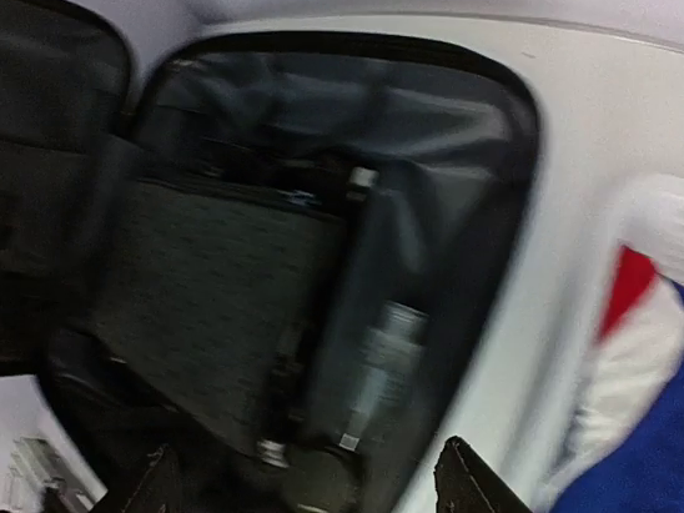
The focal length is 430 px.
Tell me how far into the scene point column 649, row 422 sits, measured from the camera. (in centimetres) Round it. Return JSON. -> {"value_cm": 25}
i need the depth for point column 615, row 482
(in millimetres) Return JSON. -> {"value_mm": 247}
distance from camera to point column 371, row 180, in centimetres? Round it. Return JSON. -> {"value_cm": 35}
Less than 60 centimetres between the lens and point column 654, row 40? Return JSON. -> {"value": true}
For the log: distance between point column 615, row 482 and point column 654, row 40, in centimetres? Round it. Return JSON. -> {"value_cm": 39}
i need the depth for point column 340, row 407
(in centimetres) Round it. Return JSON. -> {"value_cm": 33}
